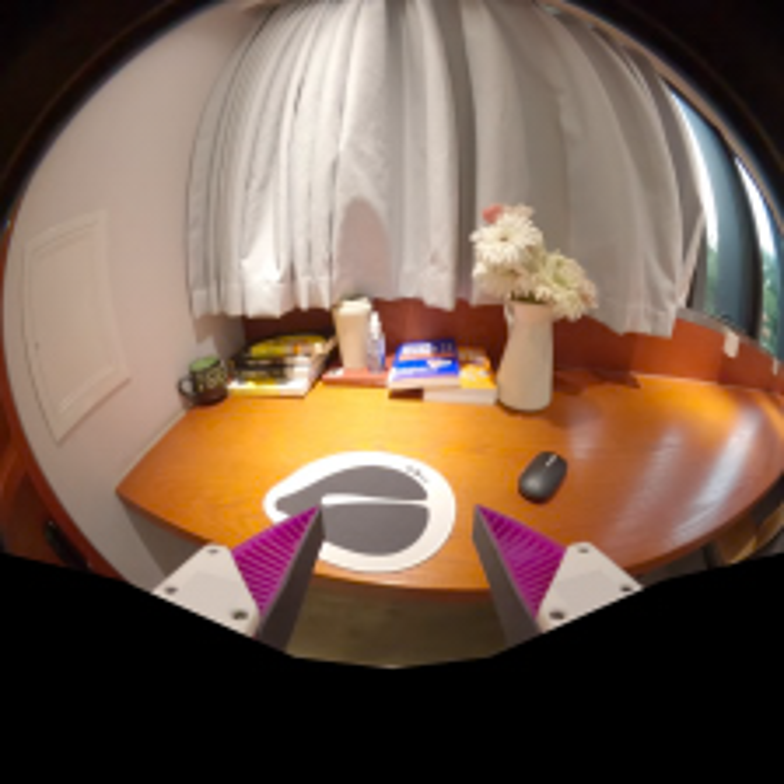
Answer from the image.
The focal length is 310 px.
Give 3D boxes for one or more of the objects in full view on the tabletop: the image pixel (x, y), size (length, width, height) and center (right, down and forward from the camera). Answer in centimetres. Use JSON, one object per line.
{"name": "black computer mouse", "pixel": [544, 474], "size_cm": [9.0, 5.5, 3.0], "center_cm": [22.3, 12.8, 40.0]}

